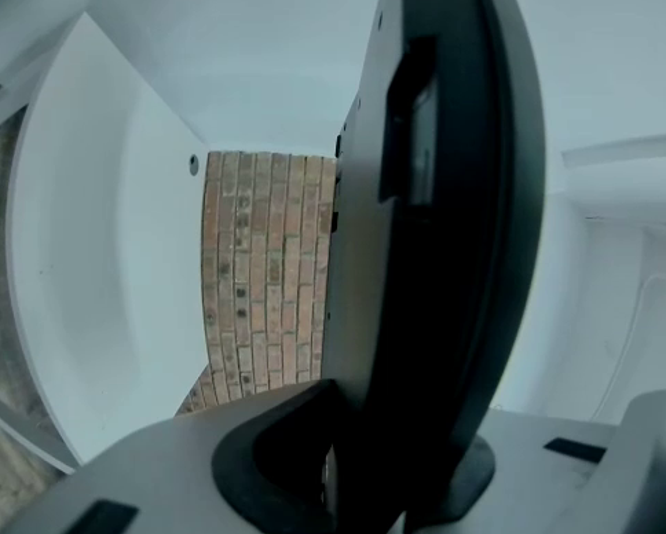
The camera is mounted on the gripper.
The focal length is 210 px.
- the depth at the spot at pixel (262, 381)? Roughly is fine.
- 95 cm
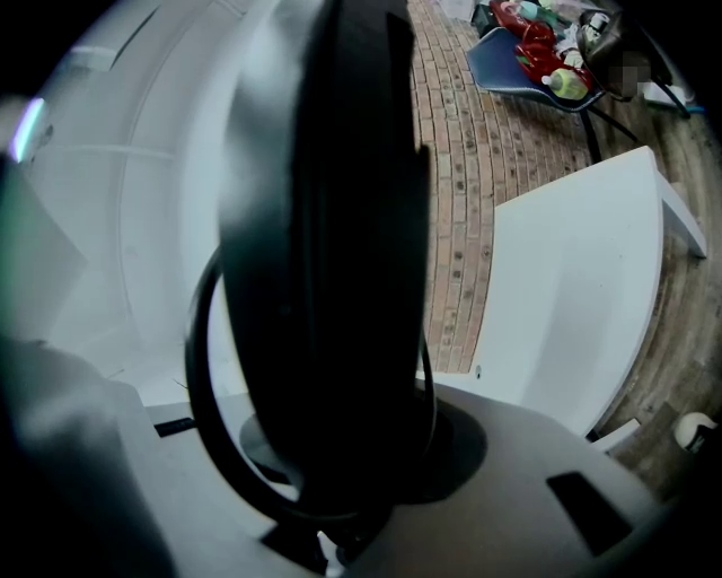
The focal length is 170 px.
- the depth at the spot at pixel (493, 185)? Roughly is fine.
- 67 cm
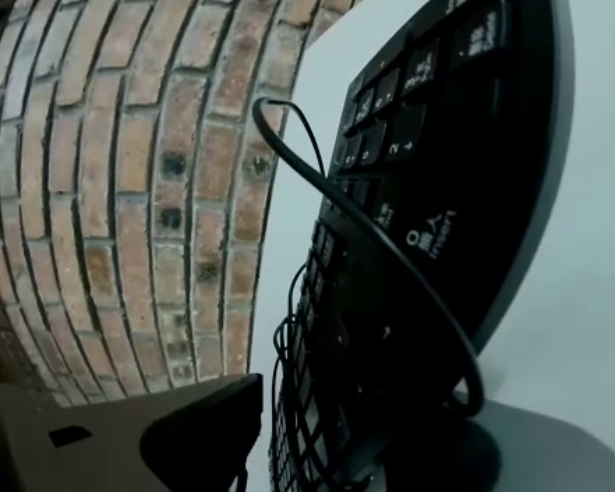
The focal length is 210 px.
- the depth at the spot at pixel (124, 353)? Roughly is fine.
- 36 cm
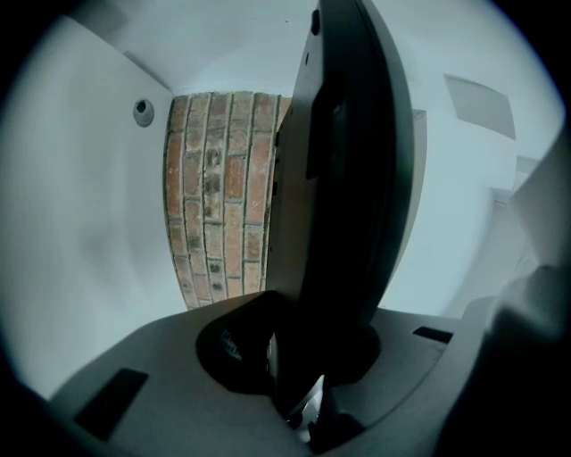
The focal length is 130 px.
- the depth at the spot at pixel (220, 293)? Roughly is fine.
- 48 cm
